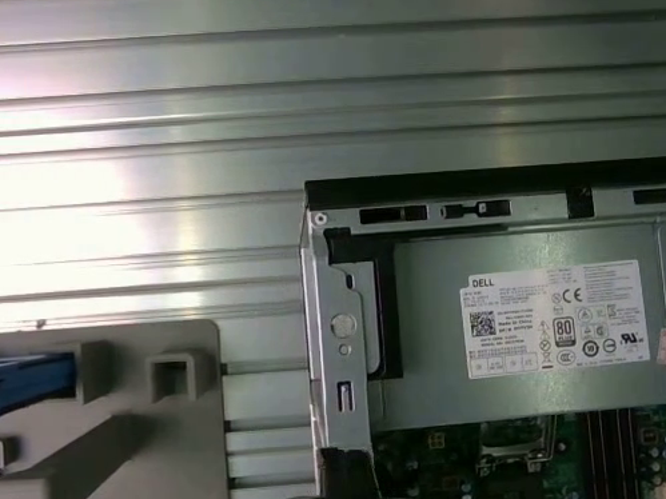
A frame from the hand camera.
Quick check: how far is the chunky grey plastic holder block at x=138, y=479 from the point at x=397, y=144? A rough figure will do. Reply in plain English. Going straight from the chunky grey plastic holder block at x=138, y=479 to the point at x=397, y=144 covers 30 centimetres.
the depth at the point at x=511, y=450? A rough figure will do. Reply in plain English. The point at x=511, y=450 sits 35 centimetres from the camera.
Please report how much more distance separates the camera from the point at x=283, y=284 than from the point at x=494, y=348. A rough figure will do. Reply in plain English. The difference in camera distance, the point at x=283, y=284 minus the point at x=494, y=348, is 15 centimetres.
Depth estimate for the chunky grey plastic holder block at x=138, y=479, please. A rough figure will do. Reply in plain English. The chunky grey plastic holder block at x=138, y=479 appears at a camera distance of 35 centimetres.
